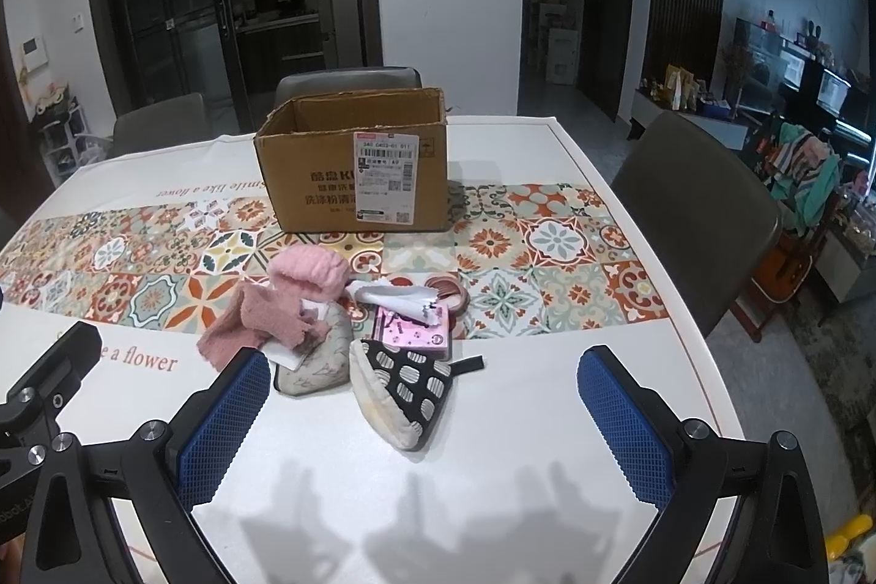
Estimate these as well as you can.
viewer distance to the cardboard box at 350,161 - 16.8 inches
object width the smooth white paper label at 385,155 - 2.8 inches
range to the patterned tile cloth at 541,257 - 17.7 inches
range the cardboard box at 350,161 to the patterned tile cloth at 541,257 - 10.1 inches
